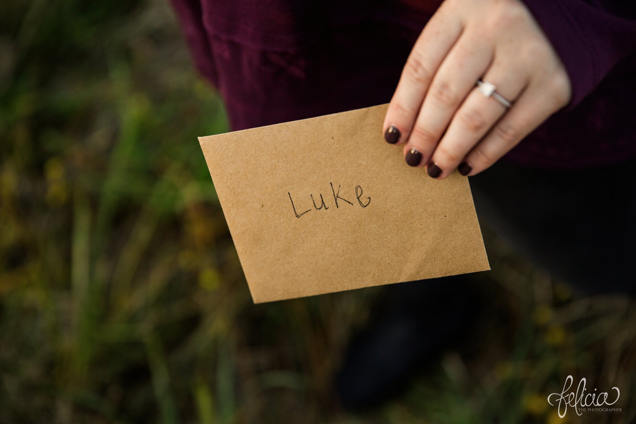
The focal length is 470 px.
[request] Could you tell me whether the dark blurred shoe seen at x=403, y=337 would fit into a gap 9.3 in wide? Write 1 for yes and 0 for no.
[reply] 1
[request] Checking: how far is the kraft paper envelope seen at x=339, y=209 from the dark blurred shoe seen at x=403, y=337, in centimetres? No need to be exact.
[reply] Roughly 39 cm
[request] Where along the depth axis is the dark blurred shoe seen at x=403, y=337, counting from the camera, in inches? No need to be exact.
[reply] Roughly 24 in
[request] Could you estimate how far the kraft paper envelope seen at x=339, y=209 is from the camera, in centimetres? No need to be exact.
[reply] Roughly 26 cm
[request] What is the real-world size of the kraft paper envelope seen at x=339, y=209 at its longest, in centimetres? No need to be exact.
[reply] Roughly 15 cm
